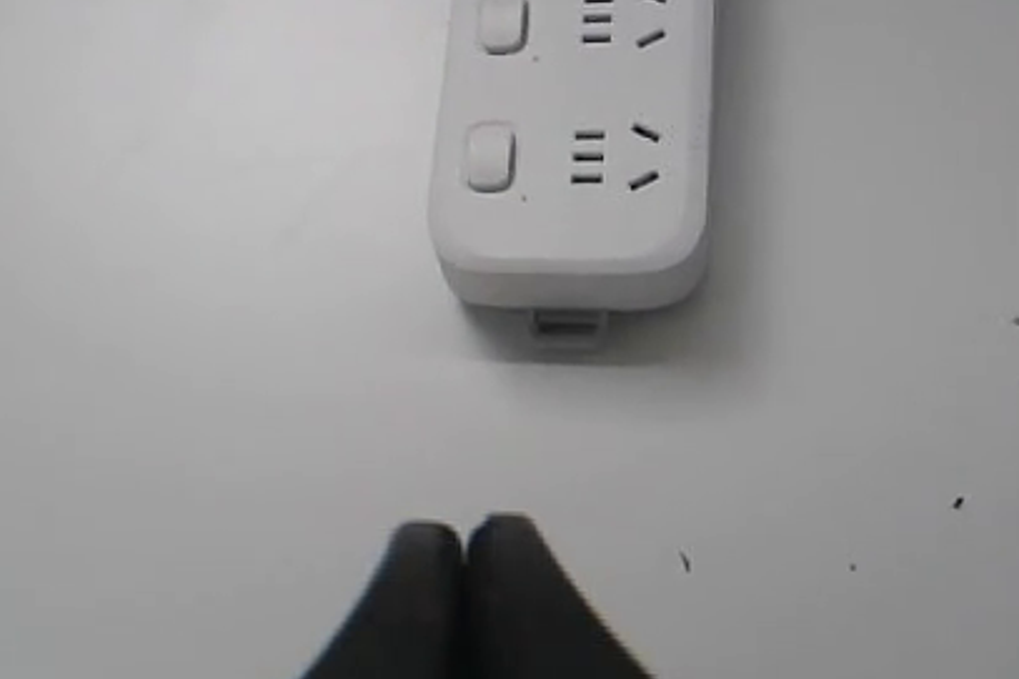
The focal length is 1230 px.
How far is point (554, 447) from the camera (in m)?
0.316
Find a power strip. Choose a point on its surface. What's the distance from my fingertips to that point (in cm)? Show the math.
Where the fingertips would meet: pixel (468, 658), depth ≈ 12.0 cm
Power strip: pixel (569, 209), depth ≈ 30.8 cm
Ahead = object depth − fingertip depth = 30.8 − 12.0 = 18.8 cm
Right of the fingertips ≈ 2.8 cm
Down from the fingertips ≈ -6.2 cm
Total distance = √(ahead² + right² + down²) = √(18.8² + 2.8² + (-6.2)²) = 20.0 cm
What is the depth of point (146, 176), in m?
0.375
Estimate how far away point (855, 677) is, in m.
0.281
